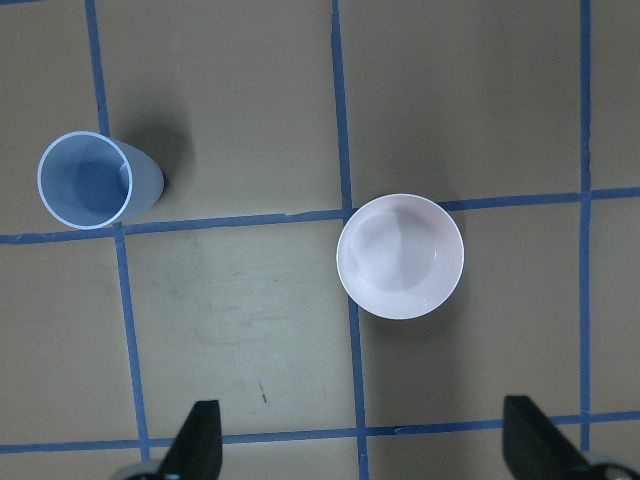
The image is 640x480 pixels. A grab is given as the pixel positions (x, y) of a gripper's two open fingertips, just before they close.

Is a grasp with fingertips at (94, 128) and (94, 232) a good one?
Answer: Yes

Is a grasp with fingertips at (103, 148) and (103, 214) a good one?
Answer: No

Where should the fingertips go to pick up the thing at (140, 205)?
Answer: [[98, 128], [103, 232]]

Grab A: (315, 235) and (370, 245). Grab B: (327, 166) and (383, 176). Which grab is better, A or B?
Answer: A

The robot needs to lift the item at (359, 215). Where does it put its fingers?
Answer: [[417, 268], [473, 263]]

